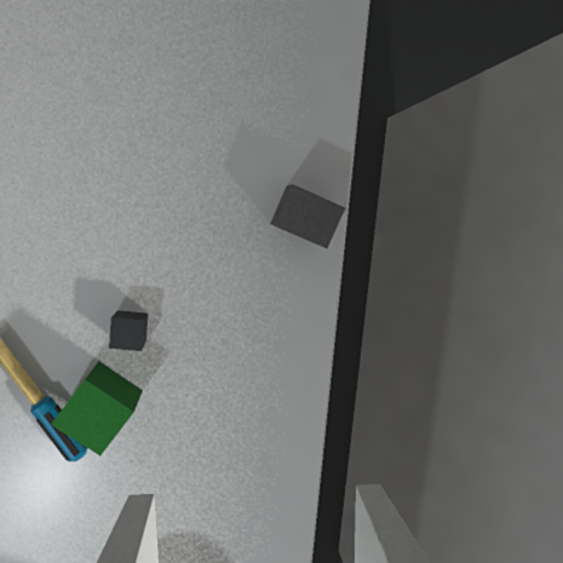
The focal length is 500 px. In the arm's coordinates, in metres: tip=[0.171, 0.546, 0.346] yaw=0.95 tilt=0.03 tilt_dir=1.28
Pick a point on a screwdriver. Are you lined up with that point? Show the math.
Screwdriver: at (38, 402)
Going straight down, the gripper lands at: (230, 288)
Gap right in the image ≈ -0.140 m
Gap up in the image ≈ -0.076 m
Image right, in the arm's axes = (cos(yaw), sin(yaw)) = (cos(0.95), sin(0.95)) = (0.582, 0.813)
Image up, in the arm's axes = (-sin(yaw), cos(yaw)) = (-0.813, 0.582)
Move = gap right × image right + gap up × image up = -0.140 × (0.582, 0.813) + (-0.076) × (-0.813, 0.582) = (-0.020, -0.158) m
New position = tip + move = (0.171, 0.546) + (-0.020, -0.158) = (0.151, 0.388) m
Distance to move = √((-0.020)² + (-0.158)²) = 0.159 m
Lined up (within 0.02 m)? 0.159 ≥ 0.02, so no
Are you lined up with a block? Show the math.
Block: at (308, 216)
Going straight down, the gripper lands at: (230, 288)
Gap right in the image ≈ 0.052 m
Gap up in the image ≈ 0.052 m
Image right, in the arm's axes = (cos(yaw), sin(yaw)) = (cos(0.95), sin(0.95)) = (0.582, 0.813)
Image up, in the arm's axes = (-sin(yaw), cos(yaw)) = (-0.813, 0.582)
Move = gap right × image right + gap up × image up = 0.052 × (0.582, 0.813) + 0.052 × (-0.813, 0.582) = (-0.012, 0.073) m
New position = tip + move = (0.171, 0.546) + (-0.012, 0.073) = (0.159, 0.619) m
Distance to move = √((-0.012)² + 0.073²) = 0.074 m
Lined up (within 0.02 m)? 0.074 ≥ 0.02, so no
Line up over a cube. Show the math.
Cube: at (128, 331)
Going straight down, the gripper lands at: (230, 288)
Gap right in the image ≈ -0.071 m
Gap up in the image ≈ -0.024 m
Image right, in the arm's axes = (cos(yaw), sin(yaw)) = (cos(0.95), sin(0.95)) = (0.582, 0.813)
Image up, in the arm's axes = (-sin(yaw), cos(yaw)) = (-0.813, 0.582)
Move = gap right × image right + gap up × image up = -0.071 × (0.582, 0.813) + (-0.024) × (-0.813, 0.582) = (-0.022, -0.072) m
New position = tip + move = (0.171, 0.546) + (-0.022, -0.072) = (0.149, 0.474) m
Distance to move = √((-0.022)² + (-0.072)²) = 0.075 m
Already lined up (within 0.02 m)? 0.075 ≥ 0.02, so no
